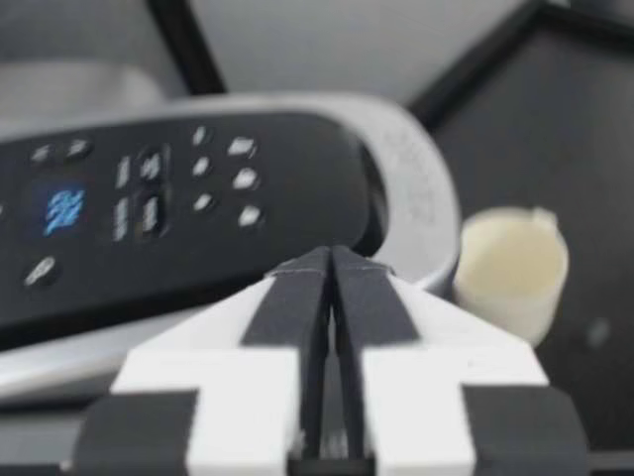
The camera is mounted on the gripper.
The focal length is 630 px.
The distance from the camera to the spot at pixel (547, 119) comes out to 57.2 centimeters.
The camera sees the spot at pixel (253, 40) at a depth of 43.3 centimeters.
The spot at pixel (478, 276) sits 44.5 centimeters from the camera.
Along the camera's viewing axis, the spot at pixel (149, 166) is 19.8 centimeters out.
The direct distance between the spot at pixel (478, 276) and the spot at pixel (149, 166) works out to 29.8 centimeters.
The depth of the spot at pixel (411, 93) is 60.4 centimeters.
The camera is separated from the spot at pixel (82, 150) by 20.5 centimeters.
